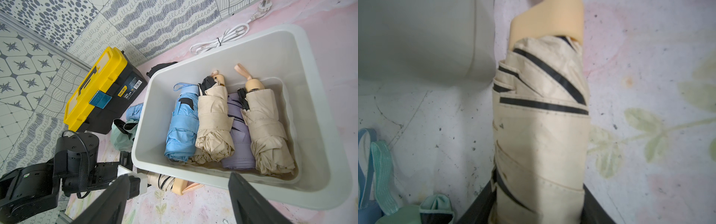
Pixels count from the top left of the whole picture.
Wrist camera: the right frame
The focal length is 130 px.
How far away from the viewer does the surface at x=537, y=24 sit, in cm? 7.0
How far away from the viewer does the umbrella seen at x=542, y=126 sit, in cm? 5.7
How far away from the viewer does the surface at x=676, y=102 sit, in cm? 8.7
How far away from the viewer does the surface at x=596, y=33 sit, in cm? 9.9
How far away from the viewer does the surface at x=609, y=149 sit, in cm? 9.6
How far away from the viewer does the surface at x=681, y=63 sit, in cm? 8.7
